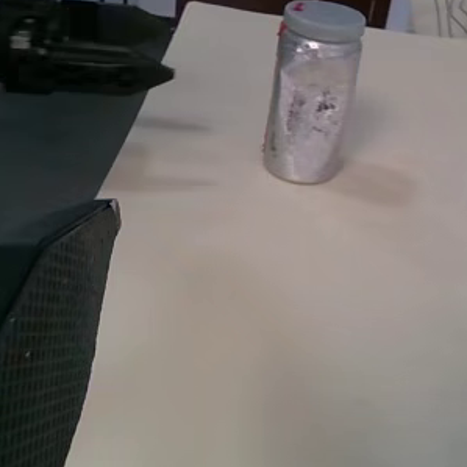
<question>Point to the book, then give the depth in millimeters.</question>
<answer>not in frame</answer>
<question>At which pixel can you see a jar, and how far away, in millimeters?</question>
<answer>(311, 91), 381 mm</answer>
